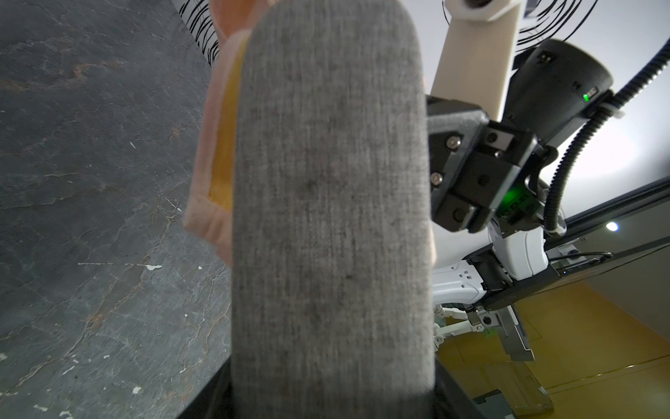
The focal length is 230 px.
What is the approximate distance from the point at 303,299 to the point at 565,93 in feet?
0.733

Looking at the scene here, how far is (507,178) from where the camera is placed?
13.5cm

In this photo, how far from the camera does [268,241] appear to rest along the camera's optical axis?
0.066m

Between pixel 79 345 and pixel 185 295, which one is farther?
pixel 185 295

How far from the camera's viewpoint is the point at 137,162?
0.288 metres

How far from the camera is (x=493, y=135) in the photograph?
0.472ft

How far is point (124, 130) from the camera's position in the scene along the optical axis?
0.954 ft

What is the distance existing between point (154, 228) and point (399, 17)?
1.021ft

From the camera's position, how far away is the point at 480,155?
142 mm

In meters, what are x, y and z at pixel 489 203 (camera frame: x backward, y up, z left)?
(-0.140, 0.005, -0.094)

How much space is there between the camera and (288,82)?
62 mm

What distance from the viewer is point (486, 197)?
0.141 meters

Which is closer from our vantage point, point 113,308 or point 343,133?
point 343,133

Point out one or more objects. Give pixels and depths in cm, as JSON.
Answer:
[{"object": "case", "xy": [331, 203], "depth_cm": 6.4}]

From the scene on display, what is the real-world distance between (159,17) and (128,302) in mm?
542

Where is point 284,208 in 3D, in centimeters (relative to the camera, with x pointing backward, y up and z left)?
(-6.5, 0.1, 1.3)

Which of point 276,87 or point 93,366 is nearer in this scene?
point 276,87

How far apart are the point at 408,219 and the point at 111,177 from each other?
1.056ft
